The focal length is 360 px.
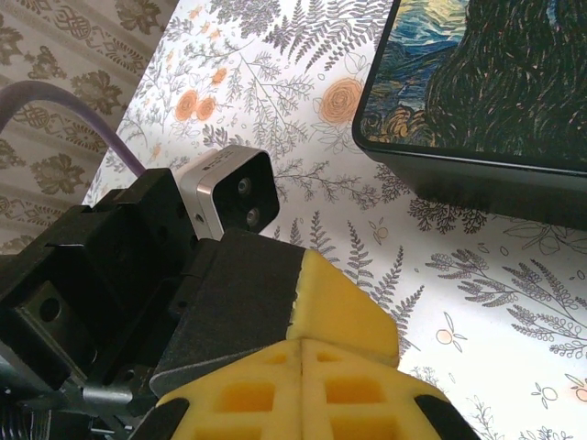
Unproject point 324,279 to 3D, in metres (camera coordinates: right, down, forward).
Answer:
(0.008, 0.018, 0.107)

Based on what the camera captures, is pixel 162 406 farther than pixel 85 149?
No

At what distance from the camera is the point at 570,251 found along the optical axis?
178mm

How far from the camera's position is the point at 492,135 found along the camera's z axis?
0.432ft

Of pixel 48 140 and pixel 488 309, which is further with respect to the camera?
pixel 48 140

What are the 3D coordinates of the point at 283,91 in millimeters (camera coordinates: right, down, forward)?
(-11, -118, 329)

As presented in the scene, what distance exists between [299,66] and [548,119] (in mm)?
243

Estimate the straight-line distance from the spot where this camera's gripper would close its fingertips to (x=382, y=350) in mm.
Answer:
26

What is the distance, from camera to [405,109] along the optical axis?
15.5cm

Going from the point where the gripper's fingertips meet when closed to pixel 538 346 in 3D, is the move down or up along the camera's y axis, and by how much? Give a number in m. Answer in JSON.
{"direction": "down", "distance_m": 0.027}

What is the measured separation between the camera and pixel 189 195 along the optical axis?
0.157m

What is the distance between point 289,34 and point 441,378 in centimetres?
31.8

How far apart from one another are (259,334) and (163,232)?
0.168 ft

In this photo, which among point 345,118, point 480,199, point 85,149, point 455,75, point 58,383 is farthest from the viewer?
point 85,149

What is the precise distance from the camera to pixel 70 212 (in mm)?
107

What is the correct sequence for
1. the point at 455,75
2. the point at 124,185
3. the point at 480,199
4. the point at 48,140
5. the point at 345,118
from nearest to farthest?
1. the point at 455,75
2. the point at 480,199
3. the point at 345,118
4. the point at 124,185
5. the point at 48,140

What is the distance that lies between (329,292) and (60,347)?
0.240ft

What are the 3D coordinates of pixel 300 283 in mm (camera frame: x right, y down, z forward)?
(1, 19, 105)

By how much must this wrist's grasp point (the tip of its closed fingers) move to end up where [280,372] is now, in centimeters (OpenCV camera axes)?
(-0.4, -0.4, -2.1)

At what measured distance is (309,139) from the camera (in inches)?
11.67

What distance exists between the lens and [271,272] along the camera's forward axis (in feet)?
0.361

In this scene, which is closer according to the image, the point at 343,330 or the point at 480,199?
the point at 343,330

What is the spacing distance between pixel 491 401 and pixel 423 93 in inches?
6.18

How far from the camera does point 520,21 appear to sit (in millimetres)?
135

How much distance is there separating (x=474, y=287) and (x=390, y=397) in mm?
160

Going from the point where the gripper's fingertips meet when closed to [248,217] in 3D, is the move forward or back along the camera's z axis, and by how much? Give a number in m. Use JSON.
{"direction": "forward", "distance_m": 0.084}

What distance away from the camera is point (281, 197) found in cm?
29.9
